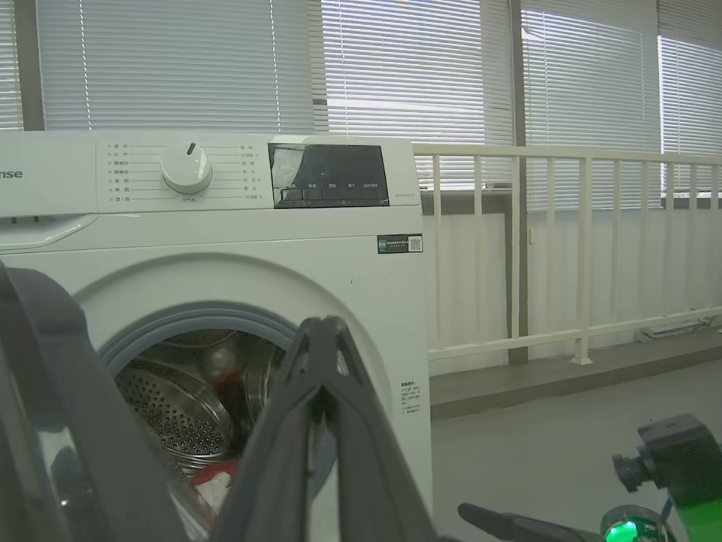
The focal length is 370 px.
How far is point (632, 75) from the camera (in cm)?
184.1
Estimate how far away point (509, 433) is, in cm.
130.1
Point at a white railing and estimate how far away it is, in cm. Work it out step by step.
Location: (710, 166)
Opposite edges: (601, 334), (604, 149)
Apparent size = sqrt((604 - 601)**2 + (334 - 149)**2) = 185 px
True size ~ 84.7 cm
Depth = focal length * true size / apparent size = 370 * 84.7 / 185 = 169.4 cm
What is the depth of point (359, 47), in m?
1.512
